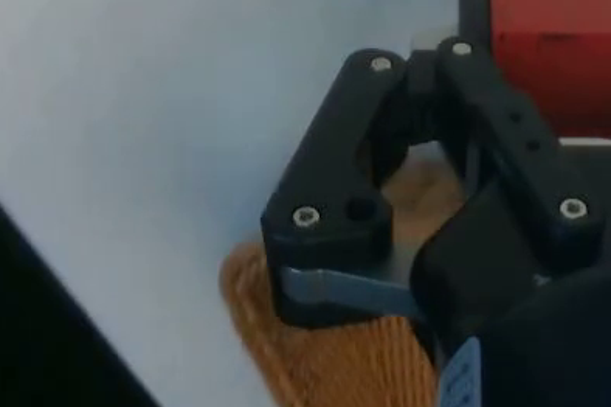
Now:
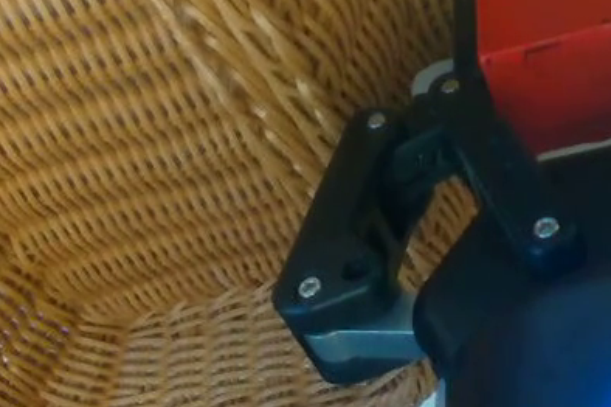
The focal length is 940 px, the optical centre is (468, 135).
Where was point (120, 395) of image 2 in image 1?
out of view
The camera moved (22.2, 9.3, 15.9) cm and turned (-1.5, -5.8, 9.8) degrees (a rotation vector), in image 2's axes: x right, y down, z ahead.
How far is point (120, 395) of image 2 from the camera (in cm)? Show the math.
Same point in image 1: out of view, so can't triangulate
Depth: about 41.6 cm
